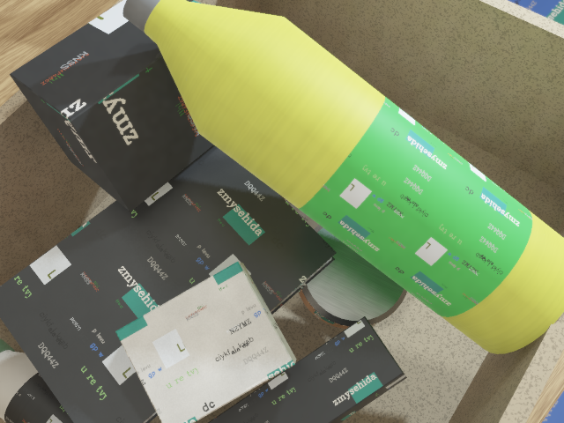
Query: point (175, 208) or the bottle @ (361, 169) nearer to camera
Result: the bottle @ (361, 169)
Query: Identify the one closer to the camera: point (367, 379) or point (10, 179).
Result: point (367, 379)
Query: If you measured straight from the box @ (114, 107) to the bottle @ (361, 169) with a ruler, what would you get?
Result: ~16.0cm
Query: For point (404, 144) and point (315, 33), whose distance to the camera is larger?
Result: point (315, 33)
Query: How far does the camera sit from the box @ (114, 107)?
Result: ~36.0cm
